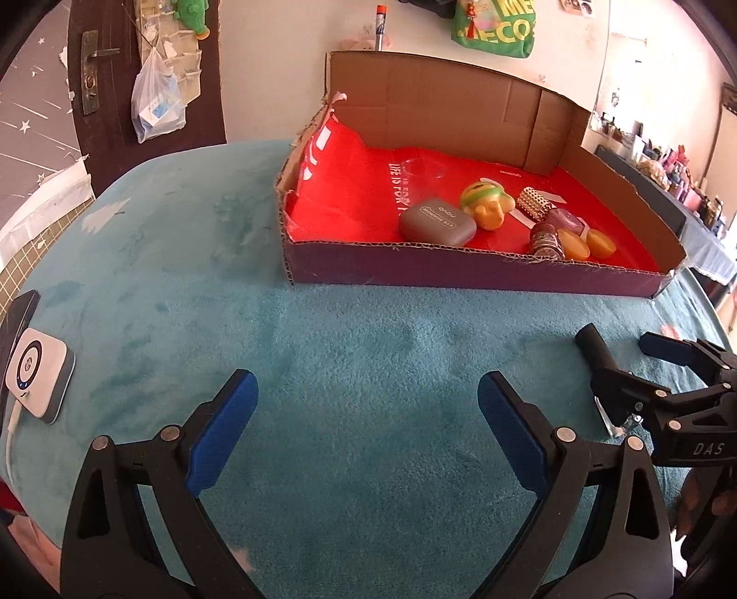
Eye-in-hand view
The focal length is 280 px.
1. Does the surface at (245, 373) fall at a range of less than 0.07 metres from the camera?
nope
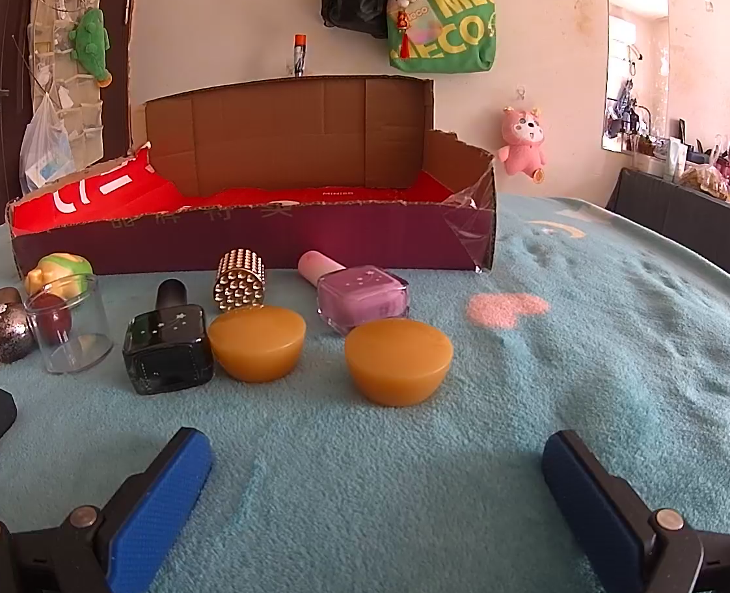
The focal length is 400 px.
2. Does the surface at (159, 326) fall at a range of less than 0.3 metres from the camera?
yep
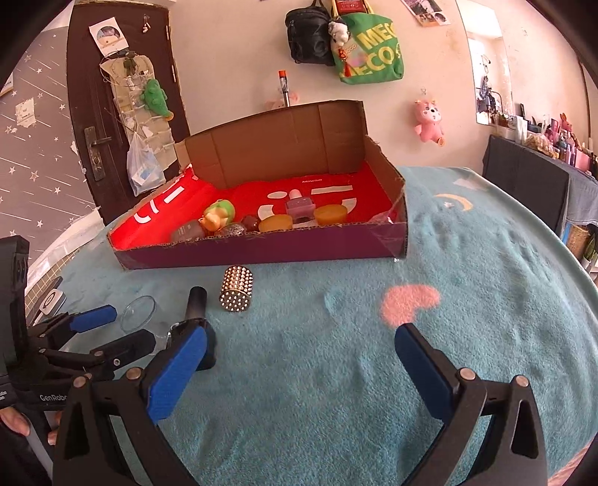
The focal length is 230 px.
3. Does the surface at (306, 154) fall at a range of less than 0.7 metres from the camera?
yep
